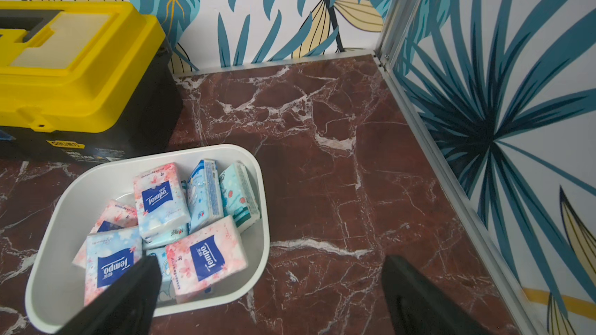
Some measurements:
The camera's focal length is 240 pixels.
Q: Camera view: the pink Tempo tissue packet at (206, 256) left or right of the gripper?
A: left
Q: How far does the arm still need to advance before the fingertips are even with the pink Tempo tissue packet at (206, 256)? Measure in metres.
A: 0.10 m
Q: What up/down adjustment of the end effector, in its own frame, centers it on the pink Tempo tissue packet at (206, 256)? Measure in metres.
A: down 0.13 m
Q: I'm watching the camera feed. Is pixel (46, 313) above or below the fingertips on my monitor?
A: below
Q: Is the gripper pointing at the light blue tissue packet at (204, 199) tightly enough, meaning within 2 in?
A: no
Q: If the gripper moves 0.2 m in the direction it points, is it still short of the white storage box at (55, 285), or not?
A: no
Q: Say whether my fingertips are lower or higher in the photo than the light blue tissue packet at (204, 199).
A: lower
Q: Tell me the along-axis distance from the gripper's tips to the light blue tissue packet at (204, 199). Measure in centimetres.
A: 16 cm
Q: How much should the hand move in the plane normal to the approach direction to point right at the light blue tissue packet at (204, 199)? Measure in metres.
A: left 0.08 m, down 0.10 m
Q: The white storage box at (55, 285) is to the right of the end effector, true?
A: no
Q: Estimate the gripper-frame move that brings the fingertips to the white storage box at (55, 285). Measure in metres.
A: left 0.23 m, down 0.16 m, forward 0.09 m
